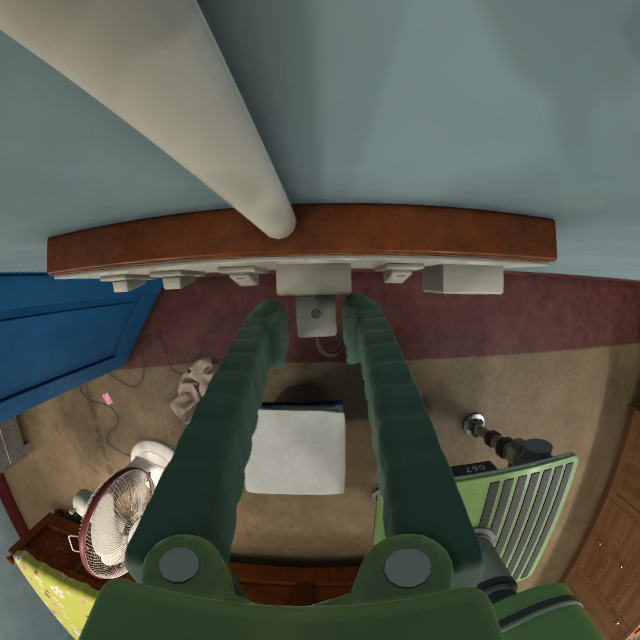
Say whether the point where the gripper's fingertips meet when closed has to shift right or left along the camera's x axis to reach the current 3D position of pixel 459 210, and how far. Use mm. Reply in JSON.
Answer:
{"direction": "right", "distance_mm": 87}

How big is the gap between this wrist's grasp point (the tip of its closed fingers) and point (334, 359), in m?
0.900

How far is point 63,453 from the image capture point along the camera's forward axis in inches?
47.47

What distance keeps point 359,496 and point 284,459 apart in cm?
56.4

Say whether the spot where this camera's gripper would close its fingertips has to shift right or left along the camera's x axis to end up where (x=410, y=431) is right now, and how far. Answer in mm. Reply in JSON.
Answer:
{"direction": "right", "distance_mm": 31}

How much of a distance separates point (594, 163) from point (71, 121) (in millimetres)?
168

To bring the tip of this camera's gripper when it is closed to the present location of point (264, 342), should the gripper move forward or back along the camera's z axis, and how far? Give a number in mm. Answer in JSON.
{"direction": "back", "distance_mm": 47}

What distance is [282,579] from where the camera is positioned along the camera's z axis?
107.5 centimetres

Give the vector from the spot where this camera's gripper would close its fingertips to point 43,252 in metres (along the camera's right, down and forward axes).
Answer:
(-0.279, -0.073, 0.004)

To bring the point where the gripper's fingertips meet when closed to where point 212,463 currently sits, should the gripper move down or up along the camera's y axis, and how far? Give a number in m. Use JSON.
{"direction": "down", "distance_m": 0.039}

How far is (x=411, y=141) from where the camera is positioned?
9.0 centimetres

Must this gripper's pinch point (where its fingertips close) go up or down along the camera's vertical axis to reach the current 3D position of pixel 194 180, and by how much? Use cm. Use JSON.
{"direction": "up", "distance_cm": 6.4}

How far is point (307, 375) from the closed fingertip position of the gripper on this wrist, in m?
0.918

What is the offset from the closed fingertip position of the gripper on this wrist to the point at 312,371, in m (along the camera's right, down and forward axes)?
(-0.023, 0.178, 0.894)

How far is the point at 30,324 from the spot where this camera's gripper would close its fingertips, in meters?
0.689

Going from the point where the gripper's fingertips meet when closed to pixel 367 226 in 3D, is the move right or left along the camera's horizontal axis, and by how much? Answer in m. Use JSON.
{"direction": "right", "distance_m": 0.030}

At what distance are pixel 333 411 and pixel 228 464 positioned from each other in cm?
73.8

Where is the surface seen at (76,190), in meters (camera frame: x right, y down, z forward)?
(-0.107, -0.057, 0.105)

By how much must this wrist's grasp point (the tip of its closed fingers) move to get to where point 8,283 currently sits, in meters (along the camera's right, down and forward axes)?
(-0.569, -0.071, 0.158)

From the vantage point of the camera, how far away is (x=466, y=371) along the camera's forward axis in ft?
3.677
